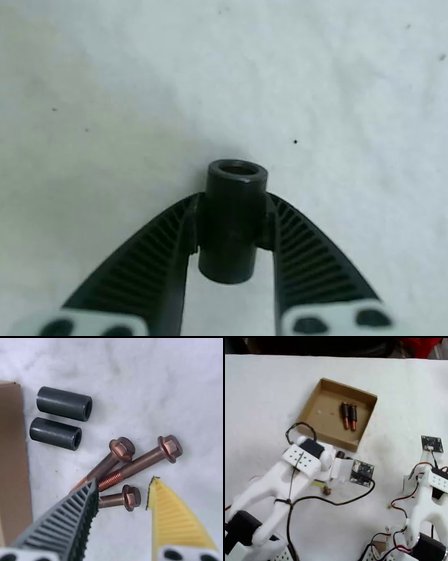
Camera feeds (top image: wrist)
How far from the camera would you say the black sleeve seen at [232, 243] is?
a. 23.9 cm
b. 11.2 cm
b
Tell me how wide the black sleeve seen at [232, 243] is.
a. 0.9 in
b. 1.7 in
a
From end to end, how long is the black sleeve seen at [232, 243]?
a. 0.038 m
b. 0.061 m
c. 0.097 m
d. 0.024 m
a
